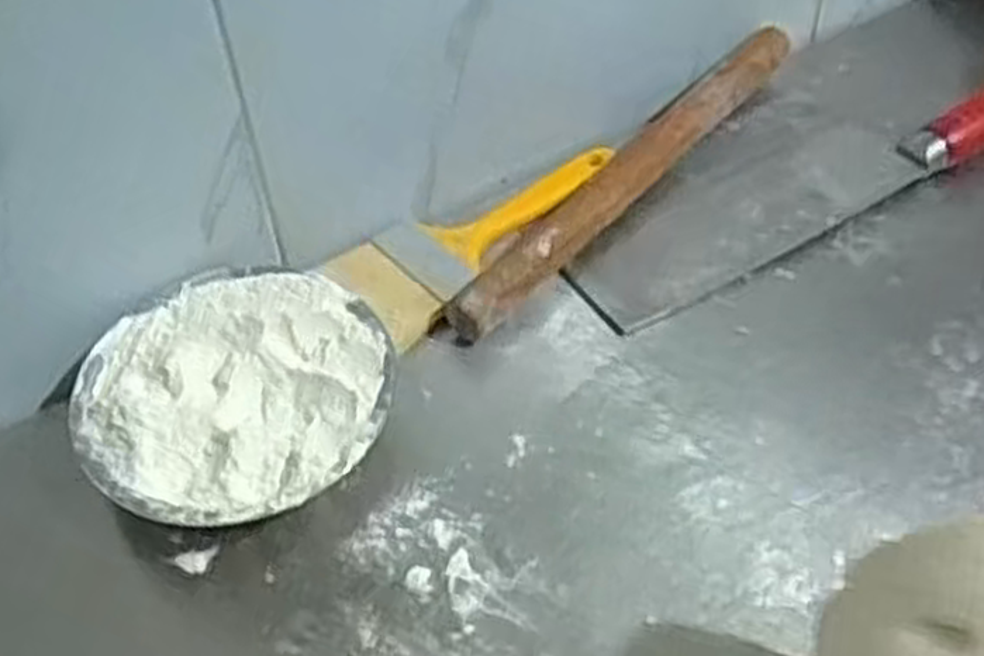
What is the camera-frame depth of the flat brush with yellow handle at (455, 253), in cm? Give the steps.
Edge pixels: (395, 350), (611, 149)
Actual size across the line of sight ~ 16.8 cm
Size in pixels = sqrt((611 - 395)**2 + (350 - 149)**2) = 295 px
Focal length ~ 1120 px
Distance = focal length * actual size / size in pixels = 1120 * 16.8 / 295 = 63.8 cm
